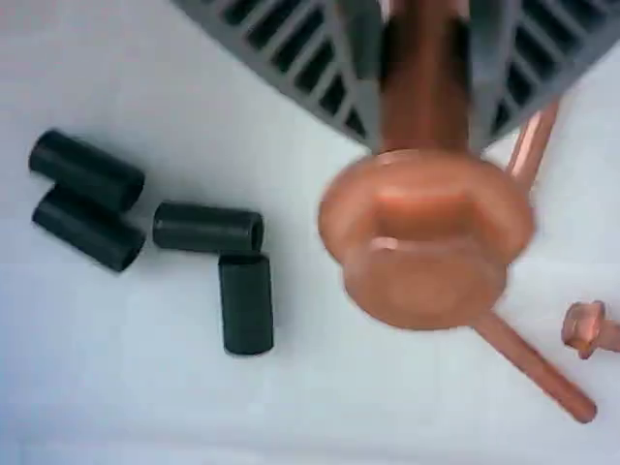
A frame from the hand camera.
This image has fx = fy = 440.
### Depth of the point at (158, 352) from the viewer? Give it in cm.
About 27.9cm

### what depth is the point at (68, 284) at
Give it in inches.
About 10.9in

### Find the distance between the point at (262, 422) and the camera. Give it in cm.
About 28.1cm

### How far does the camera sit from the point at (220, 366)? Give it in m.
About 0.283m

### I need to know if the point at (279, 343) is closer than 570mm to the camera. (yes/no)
Yes

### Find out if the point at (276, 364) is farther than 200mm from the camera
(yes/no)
Yes

